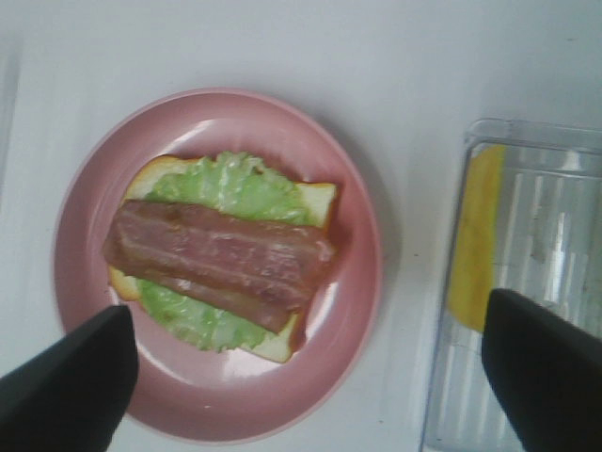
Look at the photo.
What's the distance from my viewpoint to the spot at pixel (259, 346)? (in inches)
Around 11.0 inches.

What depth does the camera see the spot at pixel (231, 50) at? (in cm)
Around 31.7 centimeters.

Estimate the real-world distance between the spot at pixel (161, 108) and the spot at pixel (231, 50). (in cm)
Around 6.5 centimeters.

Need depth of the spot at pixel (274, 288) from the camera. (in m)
Around 0.268 meters.

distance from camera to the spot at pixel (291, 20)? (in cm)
Around 31.0 centimeters.

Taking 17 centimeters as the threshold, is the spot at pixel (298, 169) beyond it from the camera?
Yes.

